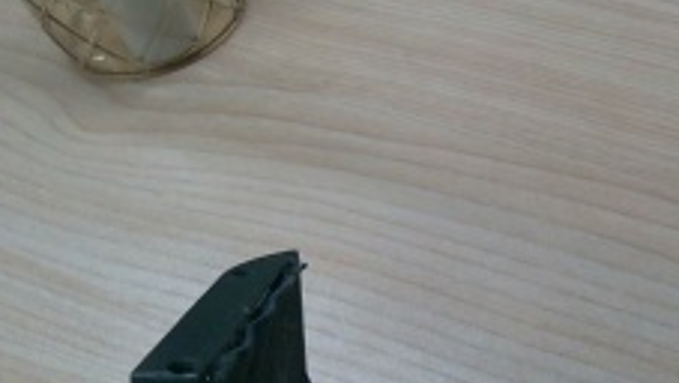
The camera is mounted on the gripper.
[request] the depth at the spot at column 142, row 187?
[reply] Around 21.2 centimetres.
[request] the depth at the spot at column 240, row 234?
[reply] Around 19.1 centimetres.
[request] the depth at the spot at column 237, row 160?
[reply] Around 21.0 centimetres.
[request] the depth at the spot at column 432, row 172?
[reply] Around 19.0 centimetres.
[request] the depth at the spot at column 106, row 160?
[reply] Around 22.3 centimetres.
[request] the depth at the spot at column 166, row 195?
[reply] Around 20.8 centimetres.
